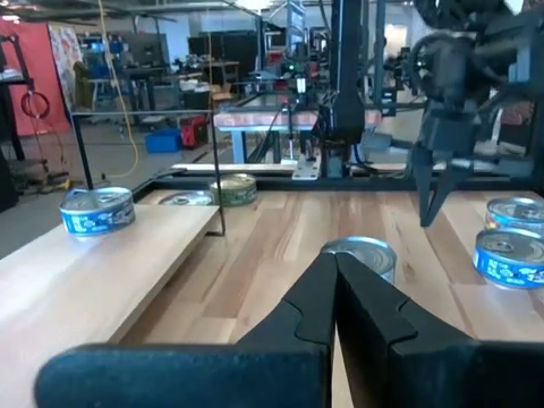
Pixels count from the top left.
| closer to gripper tips (the blue-sided tin at (95,210), the blue-labelled tin at (517,255)) | The blue-labelled tin |
